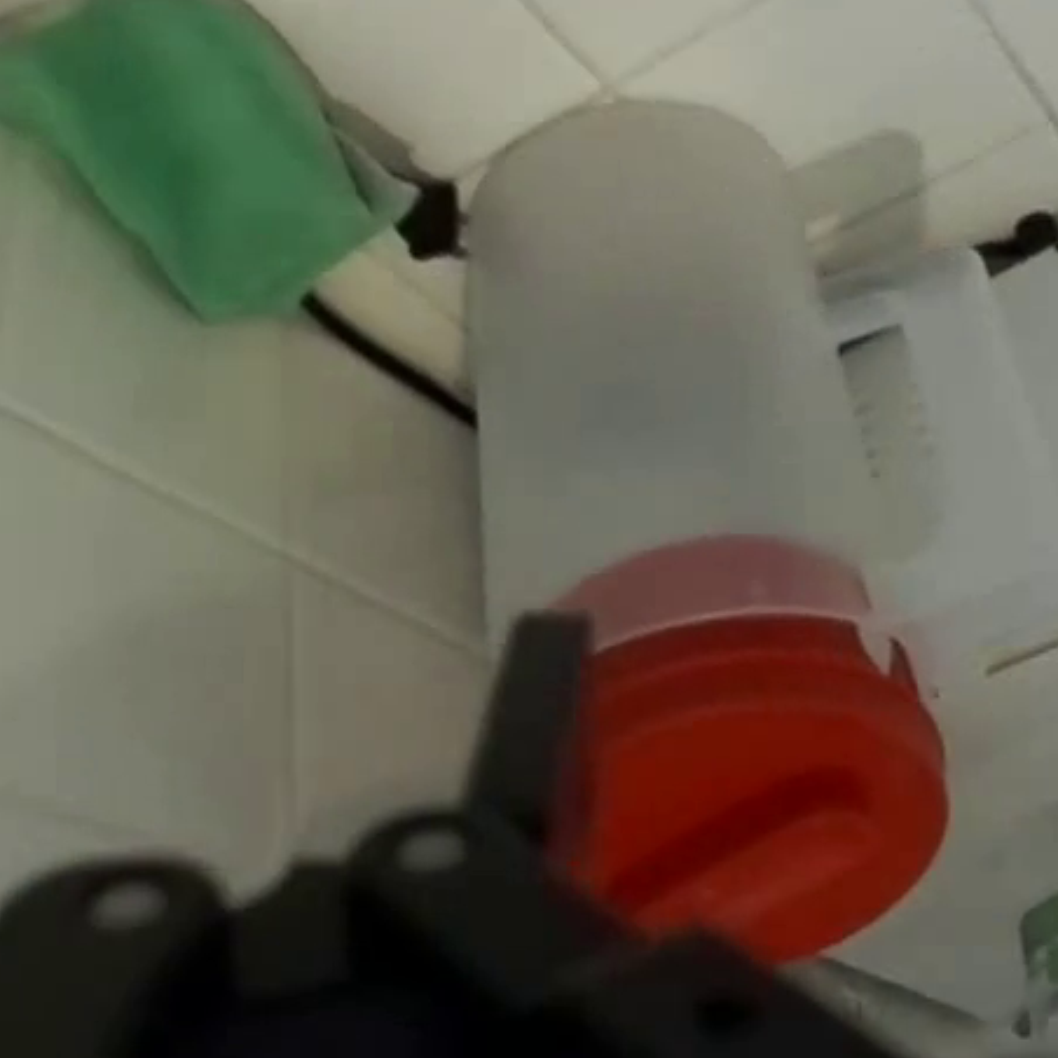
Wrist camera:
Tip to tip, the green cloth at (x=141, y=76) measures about 106 mm.
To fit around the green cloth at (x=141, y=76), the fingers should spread 73 mm.
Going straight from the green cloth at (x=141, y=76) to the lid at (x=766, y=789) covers 264 mm.
